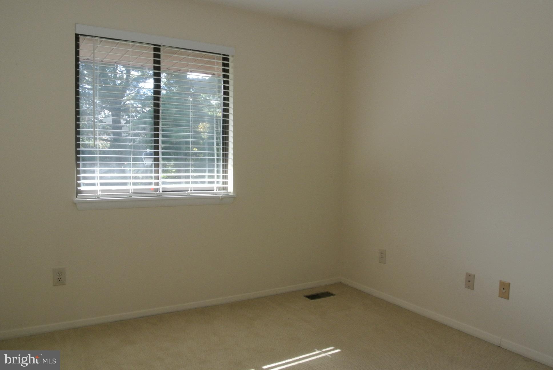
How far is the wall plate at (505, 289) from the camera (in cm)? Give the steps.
Edge pixels: (504, 281), (503, 298)
Physical span: about 11.3 cm
Span in pixels = sqrt((504 - 503)^2 + (298 - 281)^2) = 17 px
Focal length: about 420 px
Depth = focal length * physical span / span in pixels = 420 * 11.3 / 17 = 279.2 cm
